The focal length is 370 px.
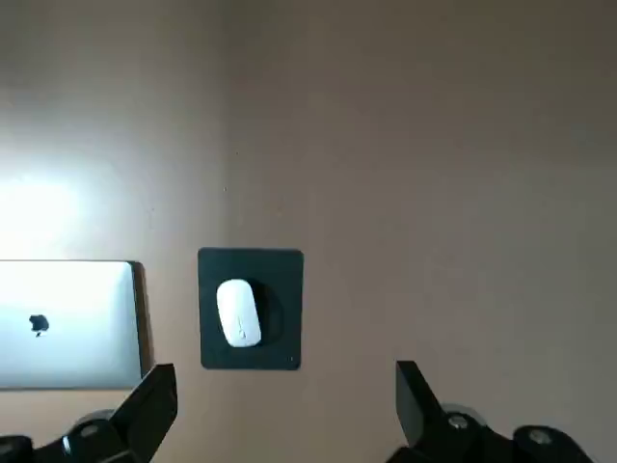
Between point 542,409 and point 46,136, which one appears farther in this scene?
point 542,409

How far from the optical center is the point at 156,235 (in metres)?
0.57

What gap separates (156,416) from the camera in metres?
0.12

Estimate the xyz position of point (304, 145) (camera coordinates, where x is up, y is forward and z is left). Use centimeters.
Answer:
(13.0, 55.0, 0.8)

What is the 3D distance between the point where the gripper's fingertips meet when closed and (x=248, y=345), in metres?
0.48

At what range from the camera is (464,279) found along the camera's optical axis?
0.59 metres

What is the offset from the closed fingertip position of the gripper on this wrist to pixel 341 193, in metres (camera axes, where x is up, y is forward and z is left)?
(0.115, 0.409, -0.057)

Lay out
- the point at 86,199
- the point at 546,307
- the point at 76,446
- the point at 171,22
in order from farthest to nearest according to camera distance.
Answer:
the point at 546,307 > the point at 86,199 > the point at 171,22 > the point at 76,446

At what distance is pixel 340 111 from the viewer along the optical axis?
0.54 meters

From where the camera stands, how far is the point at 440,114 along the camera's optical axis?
544mm

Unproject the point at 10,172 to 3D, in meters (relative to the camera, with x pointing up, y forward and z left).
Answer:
(0.091, 0.550, 0.445)

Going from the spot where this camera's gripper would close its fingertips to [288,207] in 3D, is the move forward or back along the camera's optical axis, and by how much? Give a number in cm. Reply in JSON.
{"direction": "forward", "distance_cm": 41.3}

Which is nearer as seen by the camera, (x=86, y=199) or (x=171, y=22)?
(x=171, y=22)

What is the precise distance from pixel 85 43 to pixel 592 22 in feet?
2.34

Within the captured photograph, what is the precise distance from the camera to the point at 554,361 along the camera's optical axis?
0.63 meters

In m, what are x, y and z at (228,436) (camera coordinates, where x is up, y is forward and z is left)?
(-0.354, 0.645, 0.142)

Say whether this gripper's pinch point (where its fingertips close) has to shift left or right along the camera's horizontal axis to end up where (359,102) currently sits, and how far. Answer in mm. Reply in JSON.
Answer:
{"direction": "right", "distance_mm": 80}

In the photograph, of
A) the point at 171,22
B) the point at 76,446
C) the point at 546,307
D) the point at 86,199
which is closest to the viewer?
the point at 76,446

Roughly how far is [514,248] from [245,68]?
492 mm

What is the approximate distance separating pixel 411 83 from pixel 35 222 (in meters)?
0.60

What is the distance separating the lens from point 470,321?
609mm

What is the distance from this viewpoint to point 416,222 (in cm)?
57.5

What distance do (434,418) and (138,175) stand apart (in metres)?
0.56

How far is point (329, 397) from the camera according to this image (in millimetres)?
633

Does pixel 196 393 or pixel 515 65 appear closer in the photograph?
pixel 515 65

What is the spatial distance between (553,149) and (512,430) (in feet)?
1.58

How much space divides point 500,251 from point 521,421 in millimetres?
314
